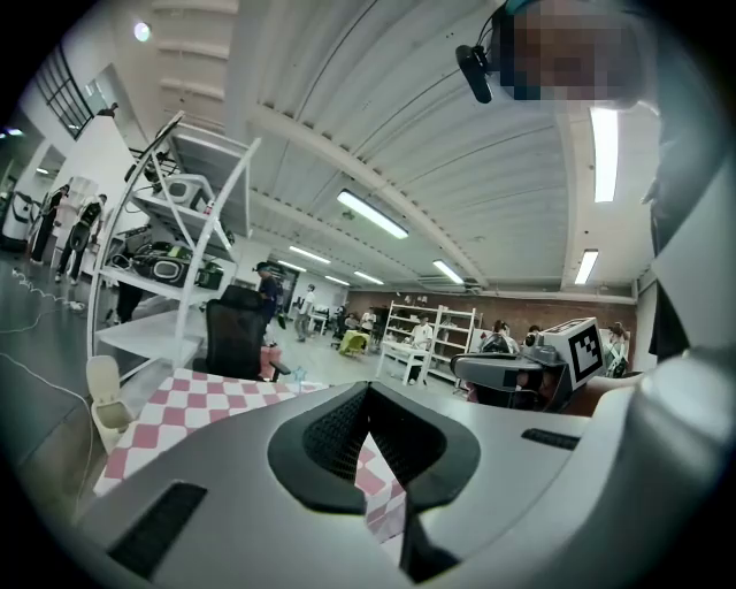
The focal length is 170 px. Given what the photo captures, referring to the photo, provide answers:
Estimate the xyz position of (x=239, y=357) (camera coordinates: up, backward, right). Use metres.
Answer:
(-0.495, -1.167, -1.011)

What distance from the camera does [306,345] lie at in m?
4.275

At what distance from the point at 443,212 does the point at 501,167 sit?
1085 mm

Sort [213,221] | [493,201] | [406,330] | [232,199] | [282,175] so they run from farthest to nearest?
[406,330]
[282,175]
[493,201]
[232,199]
[213,221]

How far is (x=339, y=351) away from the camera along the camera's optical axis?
14.646ft

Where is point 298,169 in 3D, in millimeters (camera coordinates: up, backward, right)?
(1826, -2103, -985)

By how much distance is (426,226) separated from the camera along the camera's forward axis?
2511 millimetres

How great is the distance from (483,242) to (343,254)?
3725 mm

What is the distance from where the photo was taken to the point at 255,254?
5162mm

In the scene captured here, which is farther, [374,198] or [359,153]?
[374,198]

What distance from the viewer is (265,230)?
4.626 metres

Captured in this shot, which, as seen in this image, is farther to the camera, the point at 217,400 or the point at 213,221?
the point at 213,221

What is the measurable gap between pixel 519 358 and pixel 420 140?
200.5cm

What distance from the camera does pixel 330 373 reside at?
2970 mm

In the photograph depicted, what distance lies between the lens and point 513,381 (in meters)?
0.145

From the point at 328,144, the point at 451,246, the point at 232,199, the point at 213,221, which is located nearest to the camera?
the point at 213,221

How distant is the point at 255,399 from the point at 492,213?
2991mm

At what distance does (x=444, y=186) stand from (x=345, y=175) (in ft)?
4.291

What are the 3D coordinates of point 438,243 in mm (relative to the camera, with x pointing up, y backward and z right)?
(913, -2843, 1264)

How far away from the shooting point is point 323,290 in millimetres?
5337

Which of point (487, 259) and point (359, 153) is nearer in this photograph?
point (359, 153)

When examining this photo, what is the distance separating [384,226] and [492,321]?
3.692 meters

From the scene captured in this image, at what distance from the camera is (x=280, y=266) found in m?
5.177
